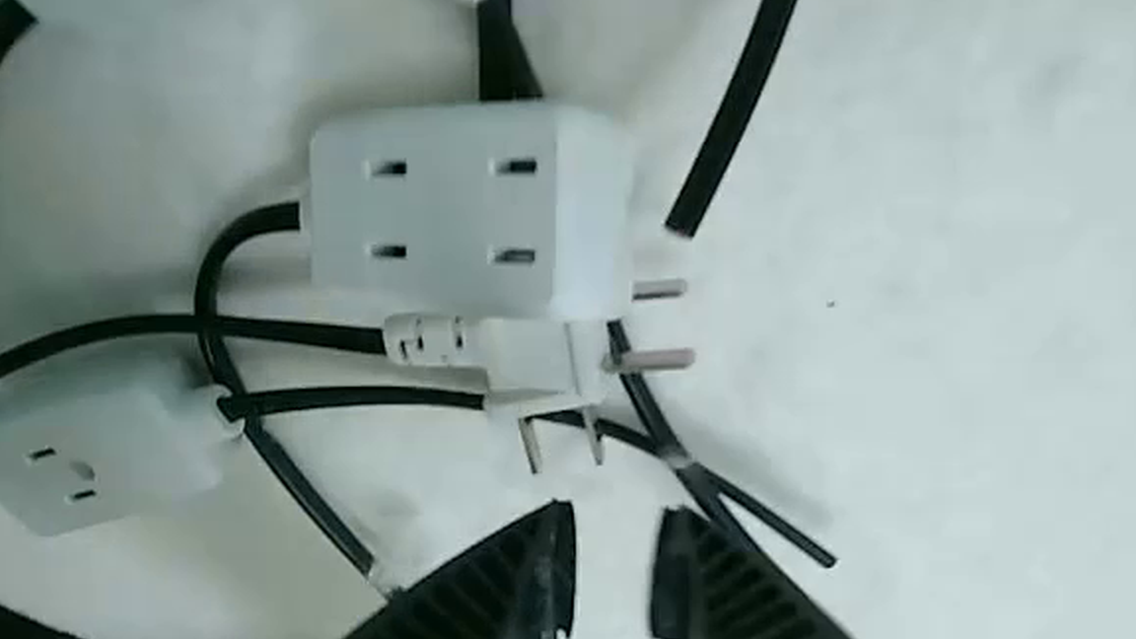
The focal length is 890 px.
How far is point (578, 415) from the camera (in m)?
0.178
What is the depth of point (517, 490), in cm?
19.5
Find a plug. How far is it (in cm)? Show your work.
Position in the image: (111, 436)
Edges: (87, 358), (127, 515)
Size in pixels = sqrt((127 - 87)^2 + (515 - 358)^2) = 162 px
Physical size: about 3.3 cm
Distance = focal length * physical size / size in pixels = 890 * 3.3 / 162 = 18.1 cm
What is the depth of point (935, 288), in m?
0.154
